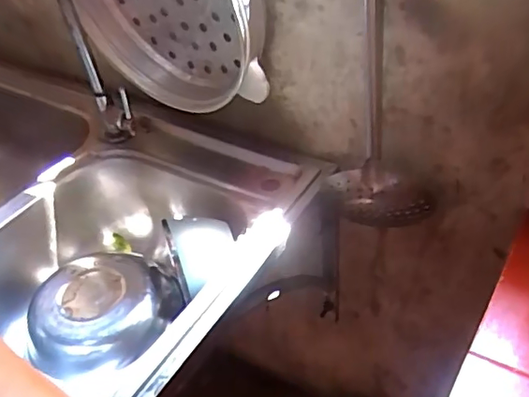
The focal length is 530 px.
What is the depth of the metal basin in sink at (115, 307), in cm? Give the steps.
Edge pixels: (27, 308), (182, 308)
Real size ≈ 20.8 cm
Size in pixels = 182 − 27 = 155 px
Depth = focal length × real size ÷ size in pixels = 530 × 20.8 ÷ 155 = 71.1 cm
